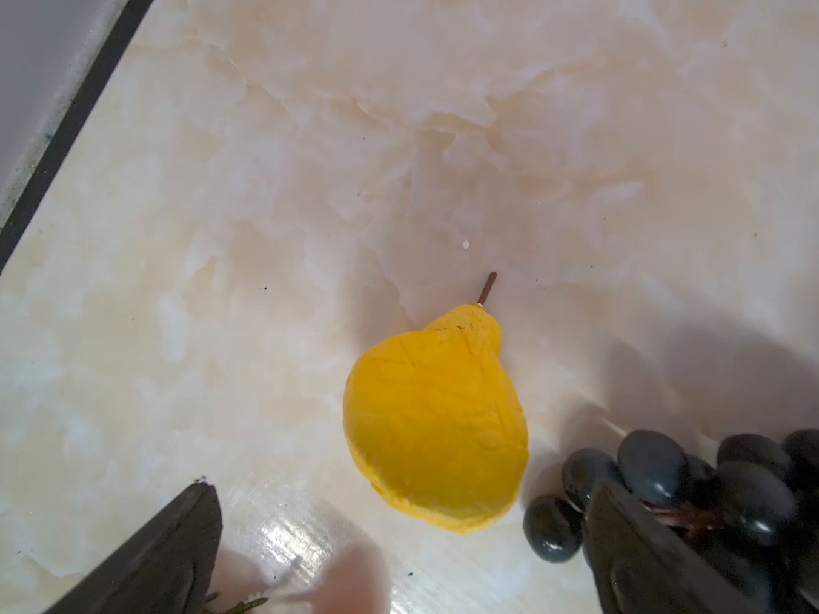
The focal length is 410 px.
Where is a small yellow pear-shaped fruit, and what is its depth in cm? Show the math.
Pixel: (432, 421)
Edges: (350, 452), (521, 404)
Size in pixels = sqrt((521 - 350)^2 + (452 - 404)^2) = 178 px
Real size: about 4.5 cm
Distance = focal length * real size / size in pixels = 410 * 4.5 / 178 = 10.4 cm
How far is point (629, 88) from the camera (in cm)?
13.9
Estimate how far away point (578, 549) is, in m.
0.125
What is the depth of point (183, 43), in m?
0.159
